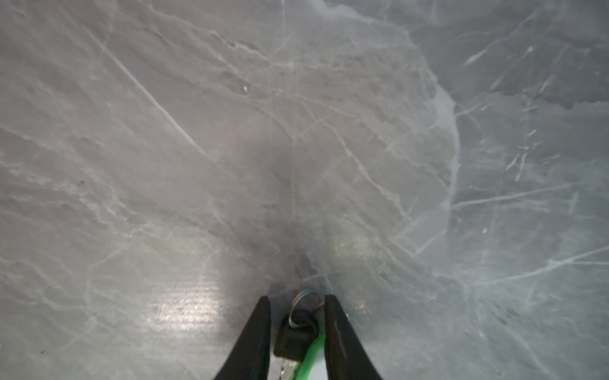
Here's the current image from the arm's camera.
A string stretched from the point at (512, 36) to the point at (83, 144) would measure 193 millimetres.
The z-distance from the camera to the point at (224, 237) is 94 millimetres.
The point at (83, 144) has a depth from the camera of 84 millimetres.
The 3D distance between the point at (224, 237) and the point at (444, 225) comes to 103 millimetres.
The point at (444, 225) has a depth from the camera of 106 millimetres.
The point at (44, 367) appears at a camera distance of 90 millimetres.
